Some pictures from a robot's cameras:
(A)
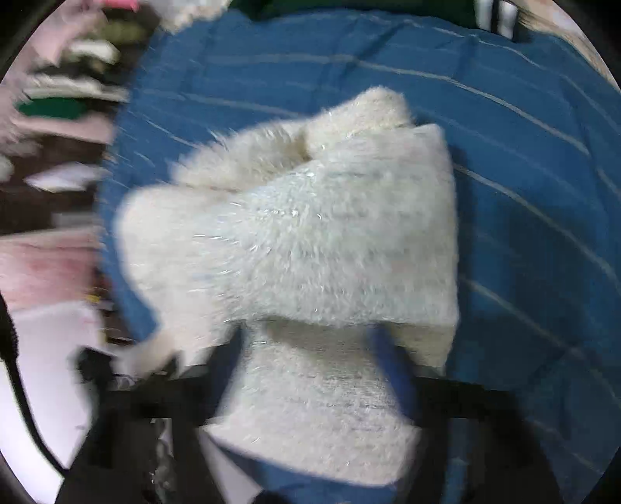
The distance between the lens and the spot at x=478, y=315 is 130 mm.
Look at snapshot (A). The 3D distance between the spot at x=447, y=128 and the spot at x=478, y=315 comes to 132 mm.
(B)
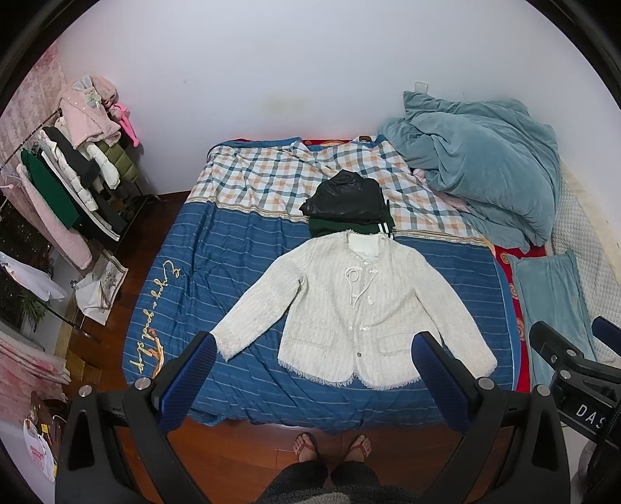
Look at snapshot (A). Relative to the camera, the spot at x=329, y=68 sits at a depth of 167 mm.
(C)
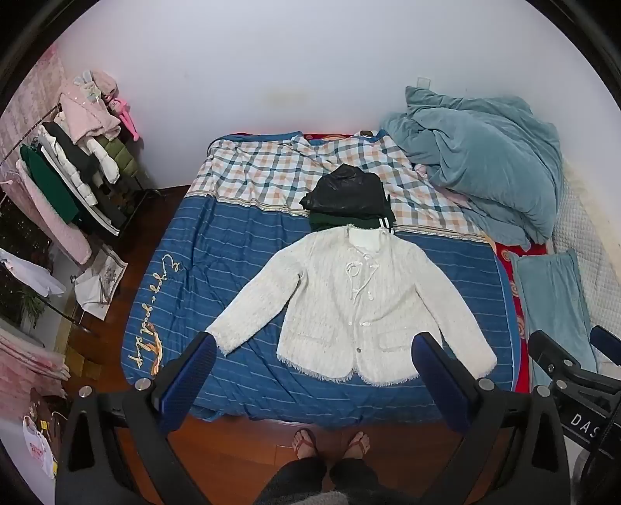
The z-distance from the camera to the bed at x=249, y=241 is 869 mm.
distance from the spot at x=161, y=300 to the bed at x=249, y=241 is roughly 400 mm
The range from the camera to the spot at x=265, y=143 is 1229 mm.
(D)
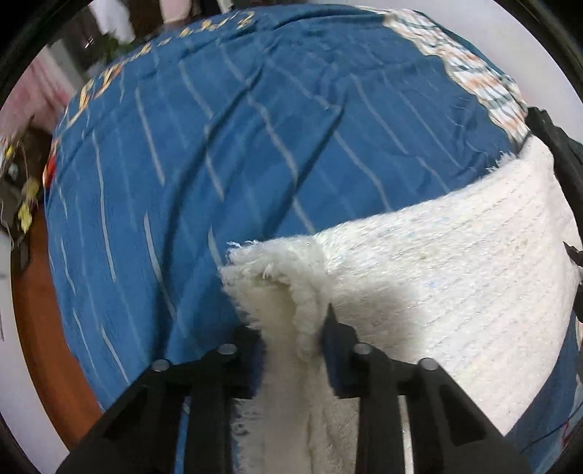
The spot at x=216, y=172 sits 139 mm from the camera.
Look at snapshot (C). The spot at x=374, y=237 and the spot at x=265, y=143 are 869 mm apart.
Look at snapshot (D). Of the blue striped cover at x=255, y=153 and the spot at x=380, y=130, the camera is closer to the blue striped cover at x=255, y=153.
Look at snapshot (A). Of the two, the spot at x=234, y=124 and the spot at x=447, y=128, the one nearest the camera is the spot at x=447, y=128.
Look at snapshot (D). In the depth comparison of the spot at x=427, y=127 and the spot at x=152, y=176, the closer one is the spot at x=152, y=176.
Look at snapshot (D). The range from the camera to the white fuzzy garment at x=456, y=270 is 128 mm.
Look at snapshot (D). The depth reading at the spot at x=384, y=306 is 118 mm.
